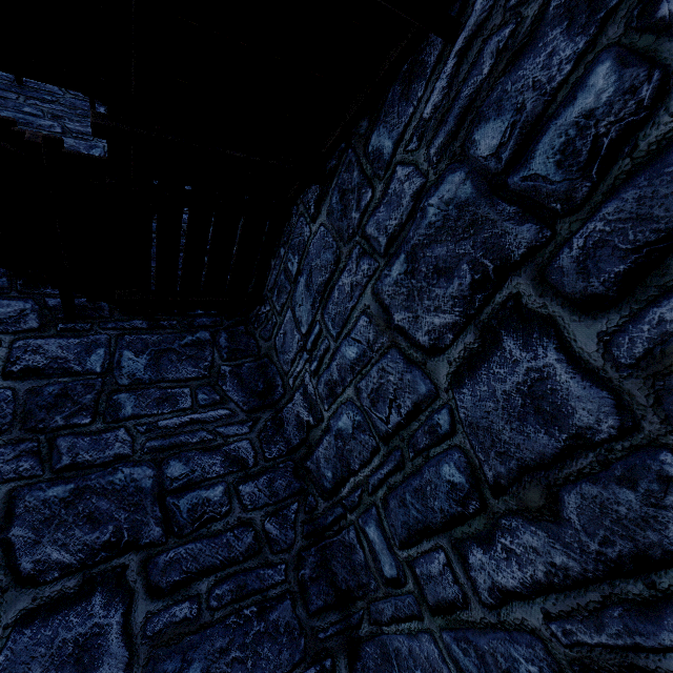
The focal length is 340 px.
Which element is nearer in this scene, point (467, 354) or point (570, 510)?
point (570, 510)

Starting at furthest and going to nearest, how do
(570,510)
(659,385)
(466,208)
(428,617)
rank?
(428,617), (466,208), (570,510), (659,385)

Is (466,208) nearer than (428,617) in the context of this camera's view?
Yes

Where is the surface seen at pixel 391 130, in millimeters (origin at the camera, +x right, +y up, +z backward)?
(391, 1456, -2383)

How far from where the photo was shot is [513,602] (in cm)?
179

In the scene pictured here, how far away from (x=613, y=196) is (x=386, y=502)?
2.38 metres

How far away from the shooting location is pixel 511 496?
177 cm

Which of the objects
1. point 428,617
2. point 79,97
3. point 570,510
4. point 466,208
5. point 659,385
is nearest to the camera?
point 659,385

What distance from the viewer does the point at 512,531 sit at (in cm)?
177

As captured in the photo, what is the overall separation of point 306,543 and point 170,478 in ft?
4.94

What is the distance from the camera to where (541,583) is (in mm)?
1662

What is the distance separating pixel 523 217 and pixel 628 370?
820 millimetres

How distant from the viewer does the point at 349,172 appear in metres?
2.84

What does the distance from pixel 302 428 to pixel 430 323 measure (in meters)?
2.27

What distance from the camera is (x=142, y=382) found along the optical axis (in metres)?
3.91

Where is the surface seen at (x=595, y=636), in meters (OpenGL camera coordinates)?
(1.13, -1.31, -1.47)

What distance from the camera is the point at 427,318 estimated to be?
219 cm

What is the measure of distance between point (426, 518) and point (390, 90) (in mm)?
2984

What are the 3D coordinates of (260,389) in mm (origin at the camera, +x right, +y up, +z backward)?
(-989, -689, -4363)

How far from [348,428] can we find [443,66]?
8.87 feet

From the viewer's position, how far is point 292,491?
3664 mm

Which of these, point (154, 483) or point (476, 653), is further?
point (154, 483)

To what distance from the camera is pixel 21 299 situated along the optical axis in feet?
13.2
